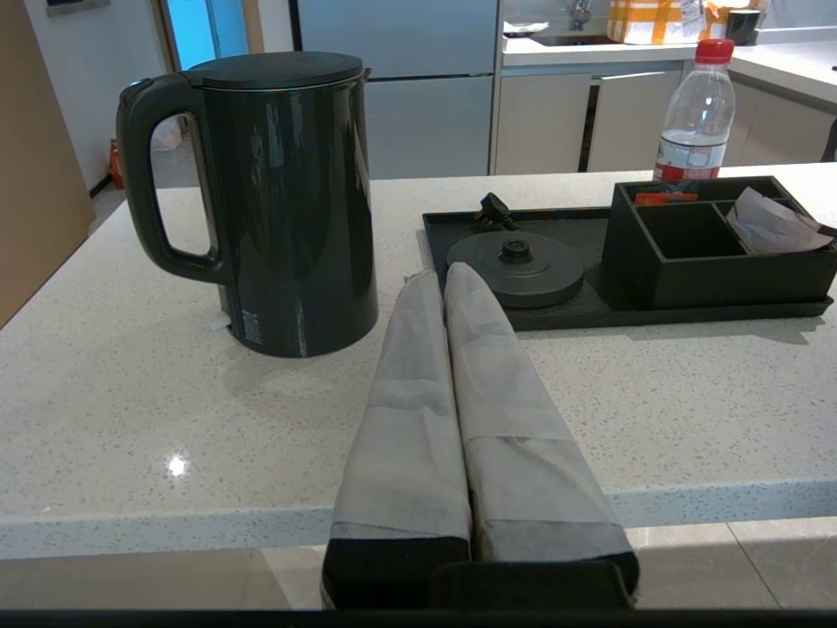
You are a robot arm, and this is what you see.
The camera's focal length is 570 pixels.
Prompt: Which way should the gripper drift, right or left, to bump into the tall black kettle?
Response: left

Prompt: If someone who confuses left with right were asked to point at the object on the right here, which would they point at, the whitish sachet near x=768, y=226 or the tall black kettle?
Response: the tall black kettle

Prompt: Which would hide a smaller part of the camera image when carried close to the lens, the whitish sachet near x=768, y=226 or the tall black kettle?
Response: the whitish sachet

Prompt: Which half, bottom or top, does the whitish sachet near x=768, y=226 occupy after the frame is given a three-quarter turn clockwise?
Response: top

